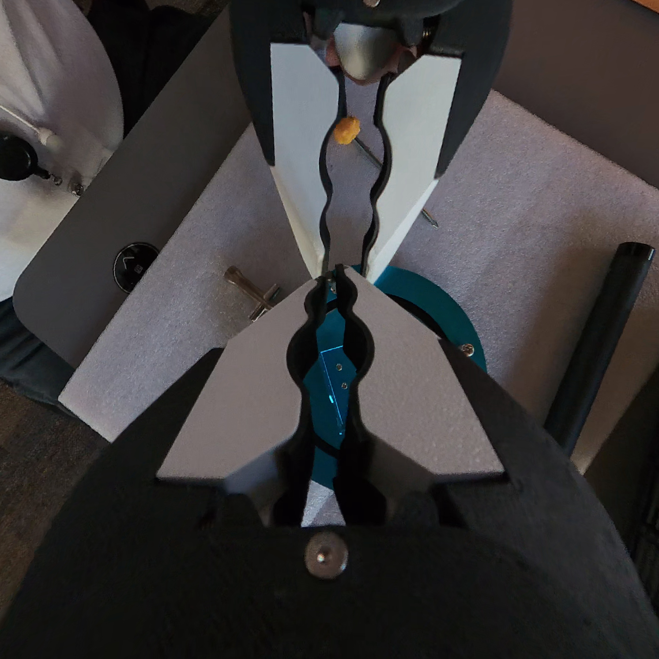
does the surface at (304, 201) exceed 7 in in distance from the camera
Write 1 for yes and 0 for no.
Answer: 0
What's the straight distance from the surface at (220, 149) over to the disc at (436, 296) in inches?
Answer: 6.5
Estimate the camera's range to the surface at (541, 522). Report lengths in inches.
Answer: 2.3
